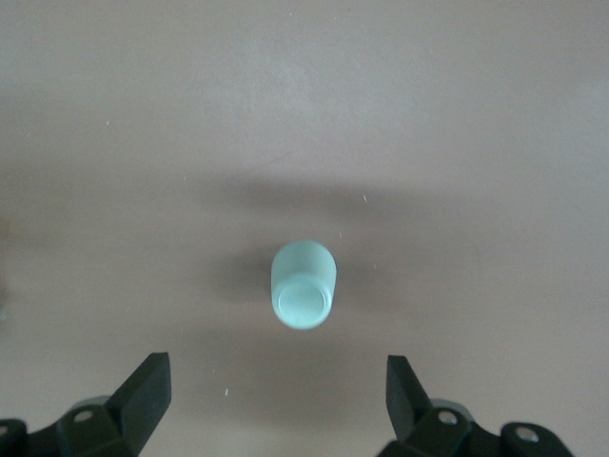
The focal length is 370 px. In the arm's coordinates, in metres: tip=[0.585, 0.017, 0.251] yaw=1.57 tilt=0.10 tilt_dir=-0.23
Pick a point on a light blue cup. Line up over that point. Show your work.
Light blue cup: pixel (303, 270)
Going straight down, the gripper lands at: (299, 235)
Error right in the picture ≈ 0.005 m
Error up in the picture ≈ -0.018 m
Picture right, in the arm's axes = (cos(yaw), sin(yaw)) = (cos(1.57), sin(1.57)) = (0.001, 1.000)
Picture up, in the arm's axes = (-sin(yaw), cos(yaw)) = (-1.000, 0.001)
Move = error right × picture right + error up × picture up = 0.005 × (0.001, 1.000) + (-0.018) × (-1.000, 0.001) = (0.018, 0.005) m
Goal = tip + move = (0.585, 0.017) + (0.018, 0.005) = (0.603, 0.022) m
Distance to move = √(0.018² + 0.005²) = 0.019 m
Lined up to begin with (within 0.02 m)? 0.019 < 0.02, so yes
